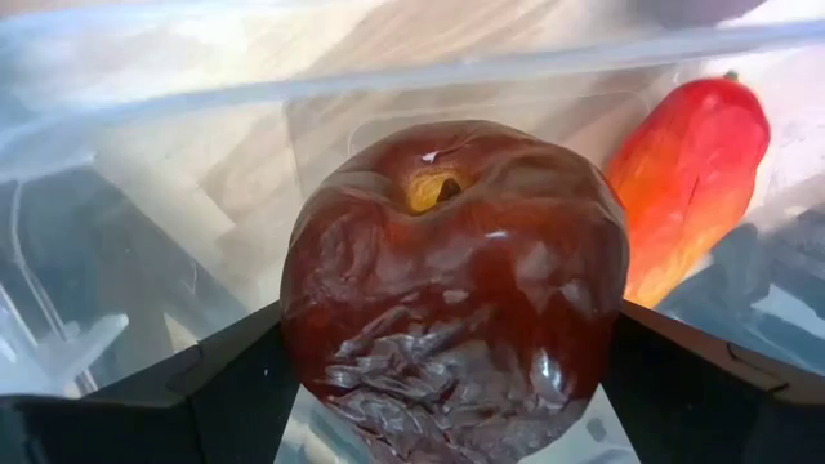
If you moved straight from the lens to each object at the same pace, which trip, to the dark red apple or the orange-red fruit at (690, 182), would be quicker?
=> the dark red apple
If a sensor reports each object's distance from the lens in meters, which reading would be higher, the orange-red fruit at (690, 182) or the dark red apple?
=> the orange-red fruit
If this photo were flipped upside down, would the dark red apple appear below the orange-red fruit at (690, 182)?
=> no
In the camera image, the orange-red fruit at (690, 182) is absent from which side of the dark red apple: right or left?
=> left
If I'm facing the camera, should I look to my left or right of the dark red apple to find the orange-red fruit at (690, 182)?
=> left
